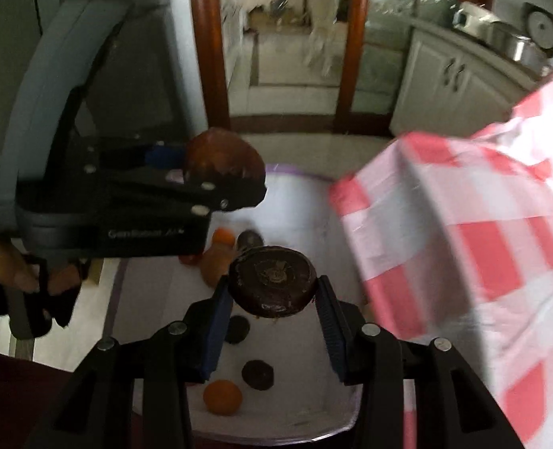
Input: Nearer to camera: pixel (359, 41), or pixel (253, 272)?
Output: pixel (253, 272)
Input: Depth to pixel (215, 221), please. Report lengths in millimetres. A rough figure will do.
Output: 420
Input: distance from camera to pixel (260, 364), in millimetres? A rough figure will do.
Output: 279
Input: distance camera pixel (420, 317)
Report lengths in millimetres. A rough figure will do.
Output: 142
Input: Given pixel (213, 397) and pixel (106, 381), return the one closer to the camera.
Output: pixel (106, 381)
